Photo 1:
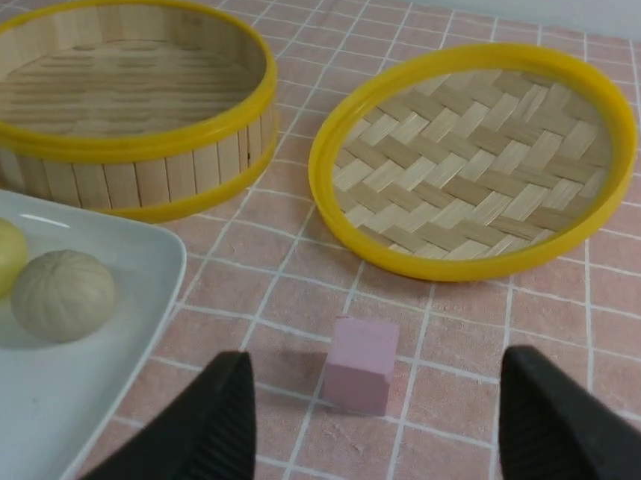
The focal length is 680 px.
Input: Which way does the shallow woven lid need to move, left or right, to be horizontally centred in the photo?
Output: Left.
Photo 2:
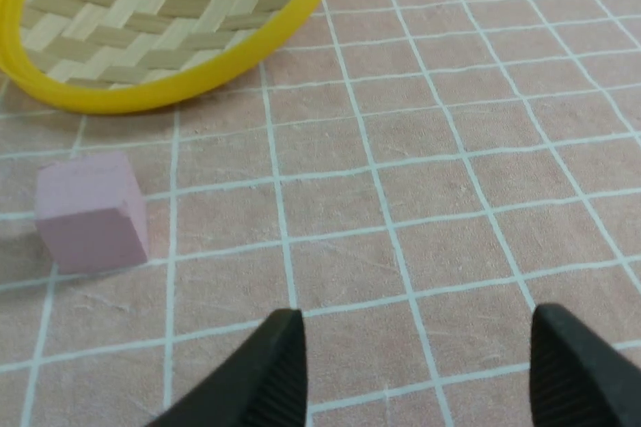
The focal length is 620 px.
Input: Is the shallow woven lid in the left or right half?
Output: Left.
